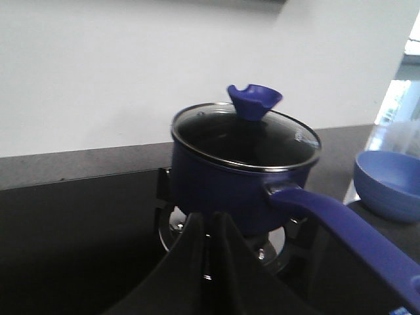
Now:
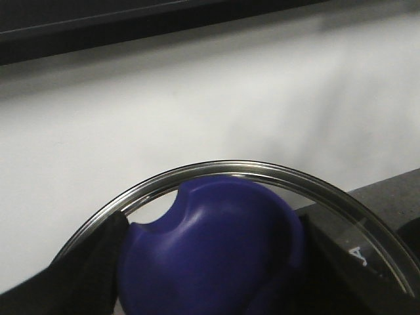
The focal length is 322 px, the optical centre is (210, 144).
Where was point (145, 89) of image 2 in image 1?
out of view
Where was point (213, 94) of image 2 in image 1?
[98, 19]
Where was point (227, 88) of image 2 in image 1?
[109, 18]
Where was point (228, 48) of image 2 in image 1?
out of view
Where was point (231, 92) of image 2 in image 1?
[112, 22]
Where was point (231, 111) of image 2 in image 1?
[112, 39]
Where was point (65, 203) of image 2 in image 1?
out of view
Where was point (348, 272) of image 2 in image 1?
on the gripper
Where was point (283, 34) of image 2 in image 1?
out of view
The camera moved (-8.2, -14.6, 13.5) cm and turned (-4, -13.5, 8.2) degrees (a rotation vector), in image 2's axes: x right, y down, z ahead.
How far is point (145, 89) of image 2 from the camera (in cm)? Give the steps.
Same point in image 1: out of view, so can't triangulate
Estimated depth ≈ 33.8 cm
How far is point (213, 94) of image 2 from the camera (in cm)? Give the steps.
Same point in image 1: (98, 19)
Lens distortion: small
With the camera's turn undone = (98, 19) rotated by (4, 13.5, -8.2) degrees = (158, 12)
Parallax in y = 12 − 94 = -82 px
Pixels from centre = 12 − 144 = -132 px
Depth = (focal length × move down − pixels from centre × move ahead) ÷ parallax = (322 × (-14.6) − (-132) × 13.5) ÷ (-82) = (-4701.2 − (-1782)) ÷ (-82) = -2919.2 ÷ (-82) = 35.6 cm
